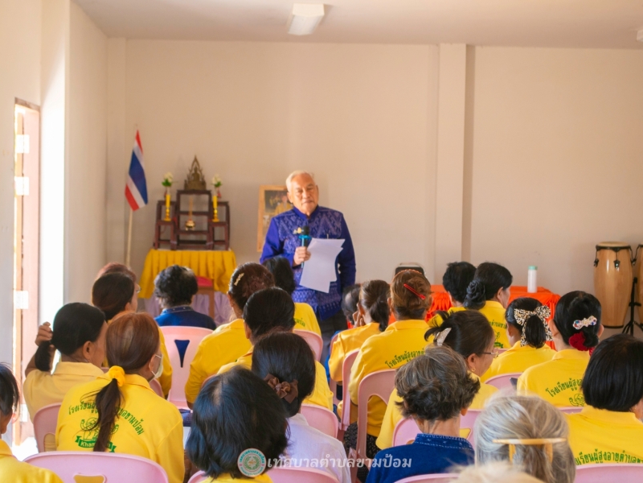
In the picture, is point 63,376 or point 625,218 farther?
point 625,218

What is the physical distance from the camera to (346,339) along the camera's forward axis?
325 cm

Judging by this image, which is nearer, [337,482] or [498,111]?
[337,482]

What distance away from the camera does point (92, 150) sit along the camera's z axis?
566cm

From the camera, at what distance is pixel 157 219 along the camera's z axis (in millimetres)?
6192

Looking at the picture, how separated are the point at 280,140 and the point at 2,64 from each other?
126 inches

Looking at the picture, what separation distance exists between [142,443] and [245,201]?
4851 millimetres

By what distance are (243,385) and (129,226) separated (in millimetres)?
4860

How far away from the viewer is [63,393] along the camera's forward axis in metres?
2.38

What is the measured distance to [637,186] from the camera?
6.89 meters

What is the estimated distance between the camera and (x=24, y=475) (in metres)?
1.52

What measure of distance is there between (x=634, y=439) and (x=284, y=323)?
4.11 ft

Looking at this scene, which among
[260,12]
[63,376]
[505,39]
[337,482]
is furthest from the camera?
[505,39]

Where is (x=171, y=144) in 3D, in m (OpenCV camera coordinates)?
(-1.45, -0.93, 6.54)

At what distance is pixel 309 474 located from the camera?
1.68 m

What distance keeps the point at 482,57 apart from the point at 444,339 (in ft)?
15.9

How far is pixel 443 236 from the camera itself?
6676mm

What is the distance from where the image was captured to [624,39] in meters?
6.30

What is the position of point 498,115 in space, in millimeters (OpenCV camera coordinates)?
(1761, -1251, 6777)

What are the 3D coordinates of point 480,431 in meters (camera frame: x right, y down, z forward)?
(0.32, 0.38, 1.37)

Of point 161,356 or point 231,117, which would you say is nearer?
point 161,356

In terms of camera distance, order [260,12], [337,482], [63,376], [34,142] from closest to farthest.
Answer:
1. [337,482]
2. [63,376]
3. [34,142]
4. [260,12]

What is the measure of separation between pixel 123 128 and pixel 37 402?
4.47 m
